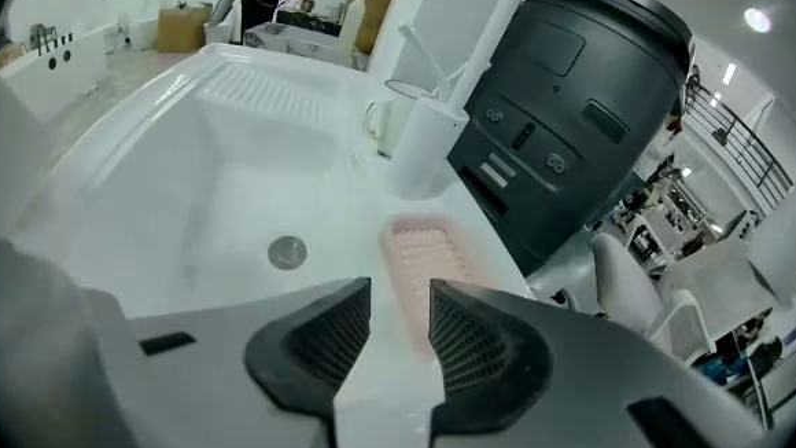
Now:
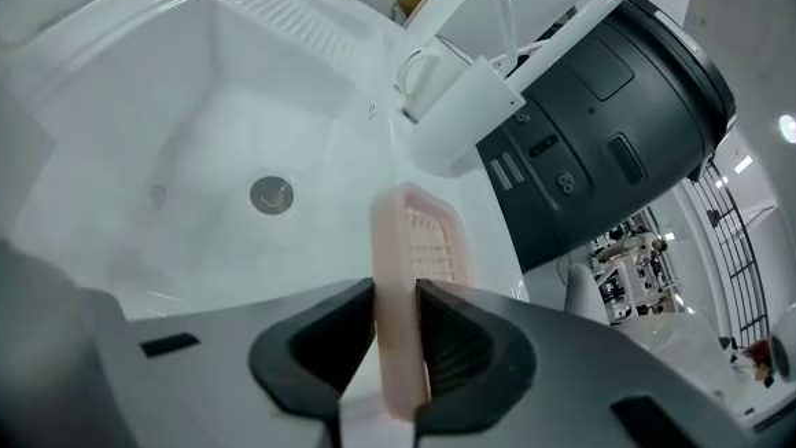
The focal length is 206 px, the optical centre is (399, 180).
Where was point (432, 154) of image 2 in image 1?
[409, 183]
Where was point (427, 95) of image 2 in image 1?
[392, 134]
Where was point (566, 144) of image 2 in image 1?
[543, 128]
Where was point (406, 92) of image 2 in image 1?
[376, 136]
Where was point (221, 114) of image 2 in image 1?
[227, 193]
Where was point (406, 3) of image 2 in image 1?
[364, 43]
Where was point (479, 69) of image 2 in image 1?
[422, 104]
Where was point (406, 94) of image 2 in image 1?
[376, 137]
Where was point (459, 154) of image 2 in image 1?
[431, 177]
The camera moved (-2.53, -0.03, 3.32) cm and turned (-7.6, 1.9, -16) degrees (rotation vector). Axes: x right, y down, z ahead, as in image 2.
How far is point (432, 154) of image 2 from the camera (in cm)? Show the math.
In image 1: (409, 183)
Lens distortion: small
Without the rotation = (409, 183) rotated by (7.6, -1.9, 16) degrees = (405, 158)
Shift in x = 405 - 432 = -27 px
Pixels from centre = 405 - 399 = 6 px
Depth = (focal length · move right - pixels from centre · move ahead) / shift = (206 · (-2.53) - 6 · 3.32) / (-27) = (-521.18 - 19.92) / (-27) = -541.1 / (-27) = 20.0 cm
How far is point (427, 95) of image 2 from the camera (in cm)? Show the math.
In image 1: (392, 134)
Lens distortion: small
Without the rotation = (392, 134) rotated by (7.6, -1.9, 16) degrees = (402, 103)
Shift in x = 402 - 427 = -25 px
Pixels from centre = 402 - 399 = 3 px
Depth = (focal length · move right - pixels from centre · move ahead) / shift = (206 · (-2.53) - 3 · 3.32) / (-25) = (-521.18 - 9.96) / (-25) = -531.14 / (-25) = 21.2 cm
